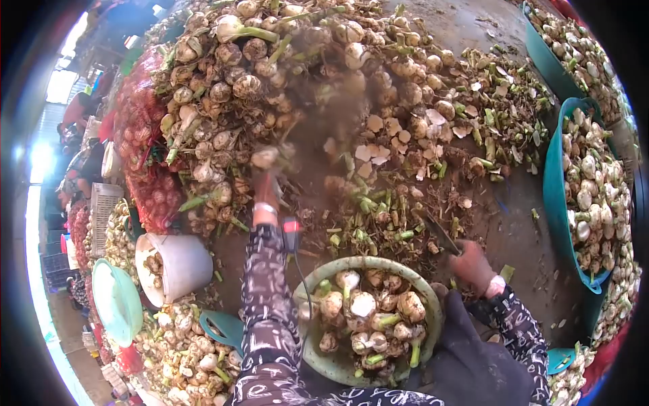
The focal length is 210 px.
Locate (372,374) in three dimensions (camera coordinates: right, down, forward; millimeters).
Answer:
(107, 409, 412)

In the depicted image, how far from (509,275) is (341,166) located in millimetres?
566

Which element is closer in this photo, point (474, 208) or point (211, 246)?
point (474, 208)

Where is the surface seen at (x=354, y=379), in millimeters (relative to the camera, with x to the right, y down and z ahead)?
(63, 426, 415)

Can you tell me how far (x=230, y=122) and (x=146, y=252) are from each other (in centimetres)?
54.4

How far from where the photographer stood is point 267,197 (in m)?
0.427

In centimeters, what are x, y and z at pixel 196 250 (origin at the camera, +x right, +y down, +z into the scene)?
(-44.5, 11.5, 58.3)

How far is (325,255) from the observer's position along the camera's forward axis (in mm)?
538

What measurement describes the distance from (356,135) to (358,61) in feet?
0.640

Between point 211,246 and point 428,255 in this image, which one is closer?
point 428,255

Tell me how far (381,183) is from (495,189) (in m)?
0.318

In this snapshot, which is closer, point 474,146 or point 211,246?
point 474,146

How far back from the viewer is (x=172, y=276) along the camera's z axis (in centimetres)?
46.9

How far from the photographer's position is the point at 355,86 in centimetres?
37.5

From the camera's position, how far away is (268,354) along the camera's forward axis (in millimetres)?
205

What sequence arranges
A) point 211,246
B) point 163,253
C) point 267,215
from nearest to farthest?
point 267,215
point 163,253
point 211,246

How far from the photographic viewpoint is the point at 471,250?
32.4 cm

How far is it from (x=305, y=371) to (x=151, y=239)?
0.588 m

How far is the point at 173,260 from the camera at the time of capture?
1.571 ft

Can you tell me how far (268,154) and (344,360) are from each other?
56.3 centimetres

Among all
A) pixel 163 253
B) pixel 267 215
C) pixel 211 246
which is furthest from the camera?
pixel 211 246

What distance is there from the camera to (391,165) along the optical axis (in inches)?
19.31

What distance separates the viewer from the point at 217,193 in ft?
1.721
